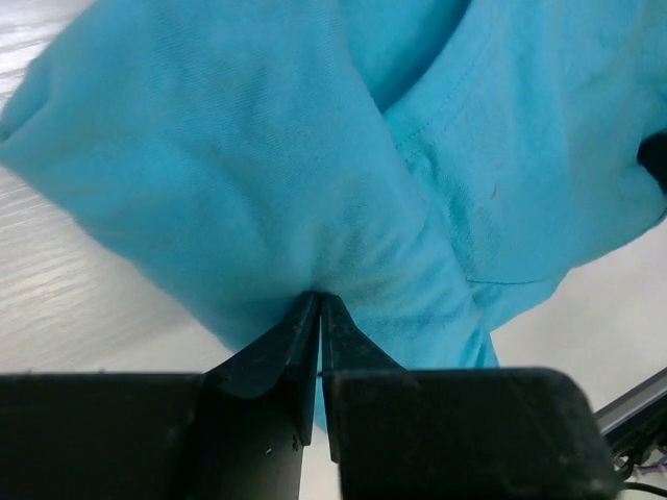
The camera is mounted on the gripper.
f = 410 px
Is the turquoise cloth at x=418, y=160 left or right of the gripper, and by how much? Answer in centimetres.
3.6 cm to the right

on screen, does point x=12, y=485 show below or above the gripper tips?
below

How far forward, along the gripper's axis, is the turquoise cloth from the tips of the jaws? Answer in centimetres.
3.9 cm

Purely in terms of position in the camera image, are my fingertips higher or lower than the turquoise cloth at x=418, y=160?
lower

